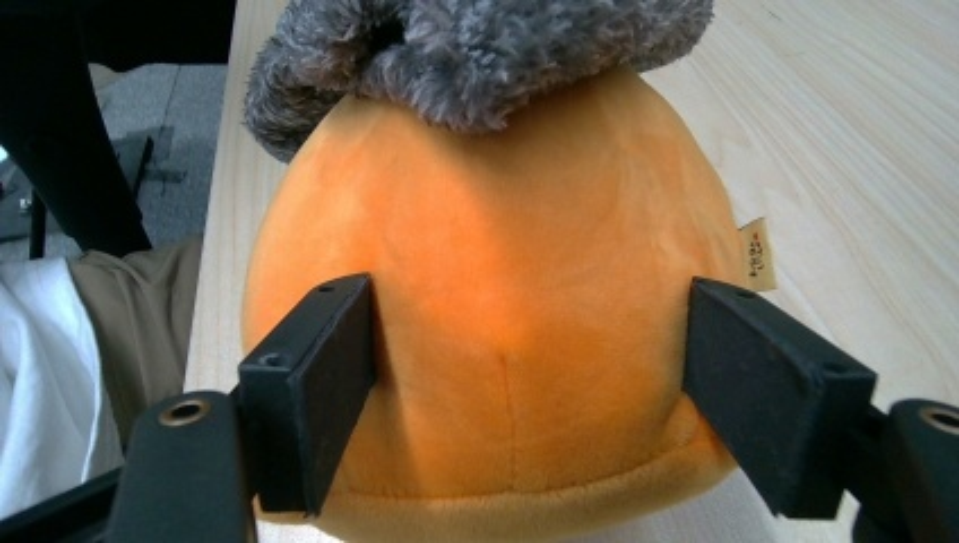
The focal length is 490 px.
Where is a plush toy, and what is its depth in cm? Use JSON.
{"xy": [500, 179], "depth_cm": 8.6}
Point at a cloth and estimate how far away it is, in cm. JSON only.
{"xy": [57, 428], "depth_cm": 22.3}
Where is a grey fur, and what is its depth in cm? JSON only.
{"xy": [453, 57], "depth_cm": 8.1}
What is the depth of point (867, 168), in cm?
22.9
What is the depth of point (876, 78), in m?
0.272
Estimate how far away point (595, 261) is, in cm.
8.7
